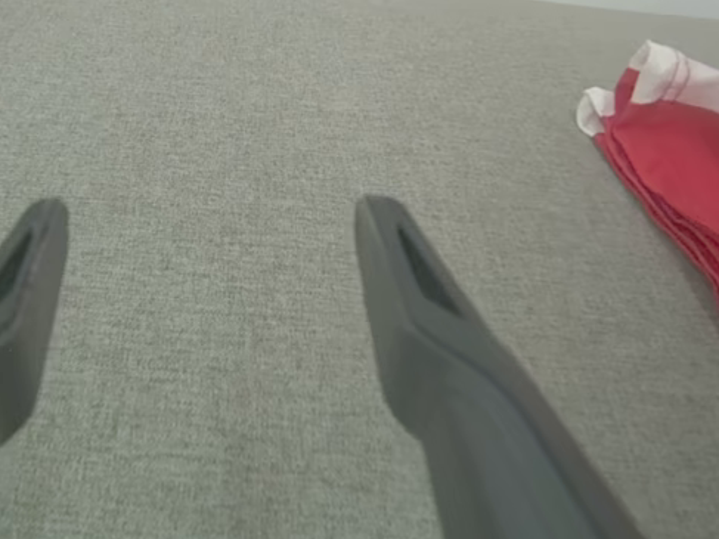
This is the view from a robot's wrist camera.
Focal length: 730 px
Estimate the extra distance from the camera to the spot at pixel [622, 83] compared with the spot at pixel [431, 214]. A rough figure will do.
About 5 cm.
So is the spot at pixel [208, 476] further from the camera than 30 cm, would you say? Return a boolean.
False
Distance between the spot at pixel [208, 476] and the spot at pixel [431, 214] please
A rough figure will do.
About 12 cm.
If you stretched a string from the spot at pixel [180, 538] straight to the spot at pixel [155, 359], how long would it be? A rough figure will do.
About 5 cm.
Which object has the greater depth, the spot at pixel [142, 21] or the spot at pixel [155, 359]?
The spot at pixel [142, 21].
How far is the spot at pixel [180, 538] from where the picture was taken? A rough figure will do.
About 17 cm.
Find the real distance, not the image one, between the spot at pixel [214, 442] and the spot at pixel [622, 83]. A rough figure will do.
About 21 cm.
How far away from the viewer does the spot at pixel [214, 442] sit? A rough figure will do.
About 19 cm.
